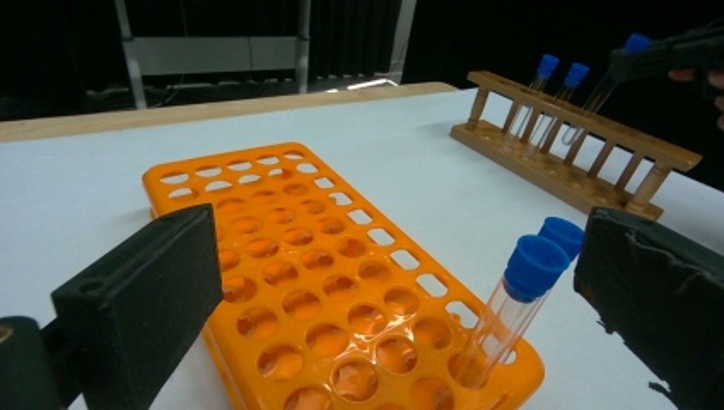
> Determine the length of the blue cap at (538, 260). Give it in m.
~0.022 meters.
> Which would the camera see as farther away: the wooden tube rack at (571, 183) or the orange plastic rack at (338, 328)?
The wooden tube rack.
